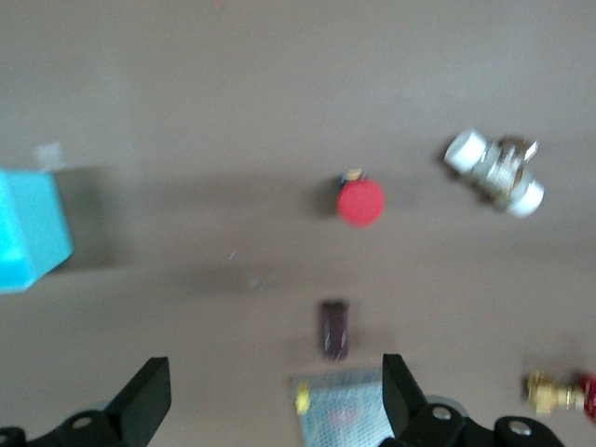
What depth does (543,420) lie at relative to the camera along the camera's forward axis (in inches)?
17.69

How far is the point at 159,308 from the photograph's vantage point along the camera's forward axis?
414 mm

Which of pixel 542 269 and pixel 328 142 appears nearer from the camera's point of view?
pixel 328 142

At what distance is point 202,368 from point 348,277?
207 mm

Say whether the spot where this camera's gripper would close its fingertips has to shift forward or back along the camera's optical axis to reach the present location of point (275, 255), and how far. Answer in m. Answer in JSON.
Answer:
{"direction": "forward", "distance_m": 0.234}

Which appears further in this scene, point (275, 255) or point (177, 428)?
point (177, 428)

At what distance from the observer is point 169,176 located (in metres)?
0.379

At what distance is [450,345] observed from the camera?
42.3 cm

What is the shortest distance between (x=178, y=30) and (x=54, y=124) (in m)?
0.160

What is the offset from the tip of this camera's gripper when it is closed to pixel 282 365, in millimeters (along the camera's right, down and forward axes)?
(-12, 103, 266)

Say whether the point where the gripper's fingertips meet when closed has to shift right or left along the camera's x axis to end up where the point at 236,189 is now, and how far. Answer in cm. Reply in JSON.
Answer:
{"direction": "left", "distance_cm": 5.8}

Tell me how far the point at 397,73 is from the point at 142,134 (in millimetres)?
265

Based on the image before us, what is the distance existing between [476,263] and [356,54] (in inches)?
10.08

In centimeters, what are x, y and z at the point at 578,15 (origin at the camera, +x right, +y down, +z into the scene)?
(26.3, -20.1, 34.1)

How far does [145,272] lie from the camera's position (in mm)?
404

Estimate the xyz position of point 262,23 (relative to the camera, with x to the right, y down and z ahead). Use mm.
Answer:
(-37, -196, 344)

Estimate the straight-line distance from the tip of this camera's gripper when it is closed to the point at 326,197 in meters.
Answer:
0.241

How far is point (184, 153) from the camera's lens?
1.224 ft

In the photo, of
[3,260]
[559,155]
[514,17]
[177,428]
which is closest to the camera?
[514,17]

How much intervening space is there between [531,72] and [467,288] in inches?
9.12

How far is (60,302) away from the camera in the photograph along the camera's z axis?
413 millimetres

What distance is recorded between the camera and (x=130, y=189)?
382 mm

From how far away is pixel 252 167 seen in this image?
1.234 feet

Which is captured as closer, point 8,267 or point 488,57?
point 488,57

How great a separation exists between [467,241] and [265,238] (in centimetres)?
22.0

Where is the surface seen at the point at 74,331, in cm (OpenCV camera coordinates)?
(-26.8, 12.2, 42.2)

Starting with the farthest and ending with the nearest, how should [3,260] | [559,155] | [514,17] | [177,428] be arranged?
[177,428] > [3,260] > [559,155] > [514,17]
